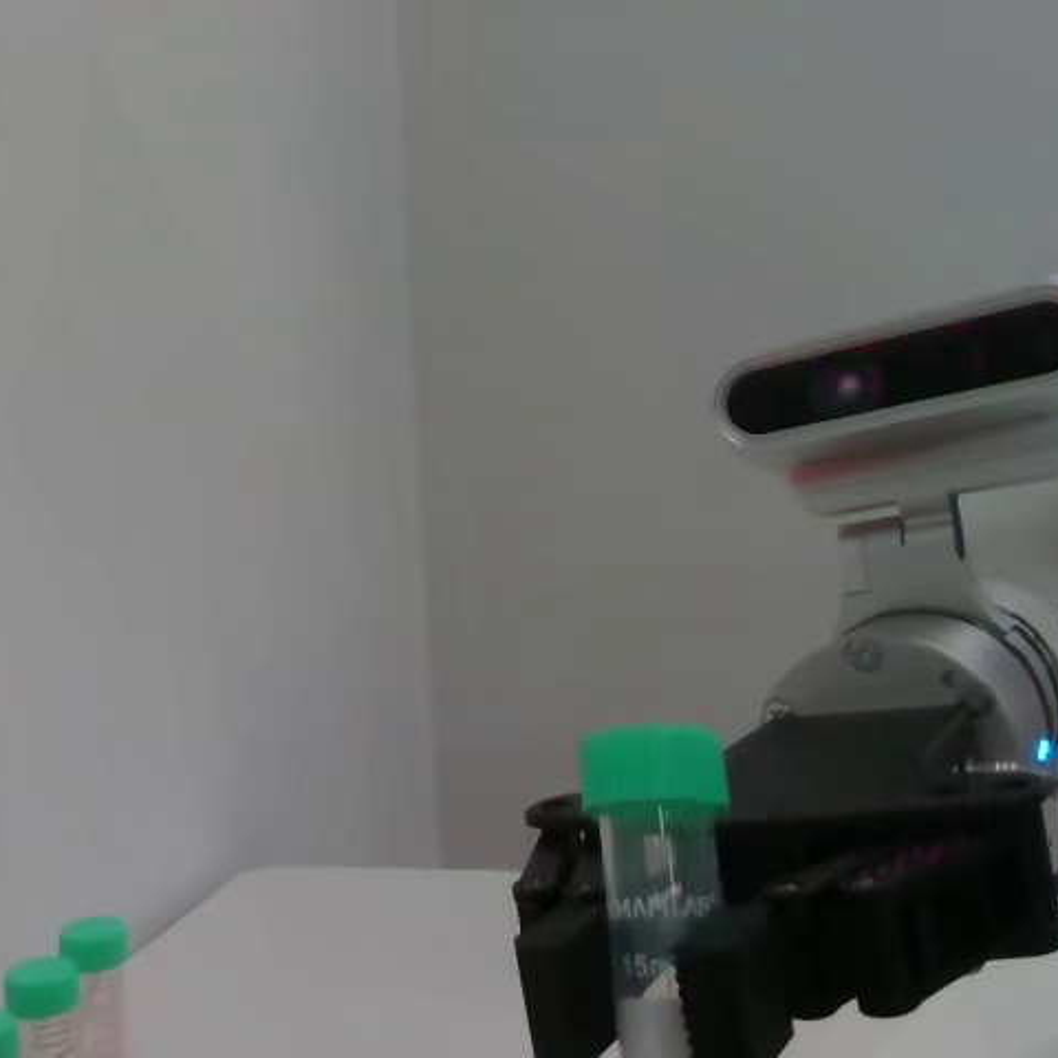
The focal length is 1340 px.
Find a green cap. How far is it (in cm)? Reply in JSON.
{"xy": [93, 942], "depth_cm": 49.8}
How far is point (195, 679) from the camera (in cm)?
84.1
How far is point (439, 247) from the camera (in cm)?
110.8
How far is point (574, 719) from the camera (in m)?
1.079
